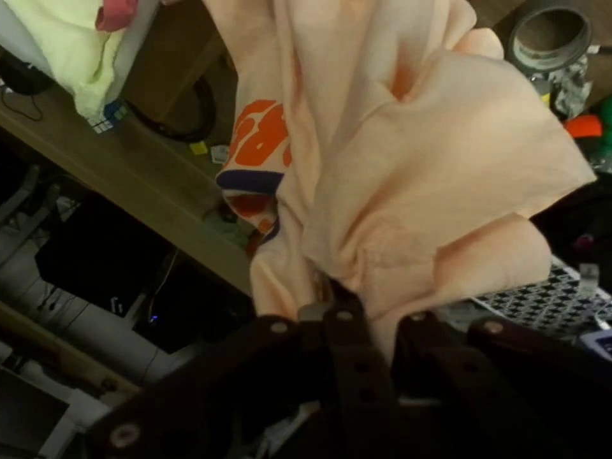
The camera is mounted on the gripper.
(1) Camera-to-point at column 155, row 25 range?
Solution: The camera is 50.6 centimetres from the point at column 155, row 25.
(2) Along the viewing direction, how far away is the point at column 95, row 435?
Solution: About 8.1 centimetres.
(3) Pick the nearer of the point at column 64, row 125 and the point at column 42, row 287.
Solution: I'd say the point at column 64, row 125.
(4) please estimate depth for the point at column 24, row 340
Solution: It's 238.7 centimetres away.
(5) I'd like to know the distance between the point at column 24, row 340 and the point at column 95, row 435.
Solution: Roughly 278.8 centimetres in a straight line.
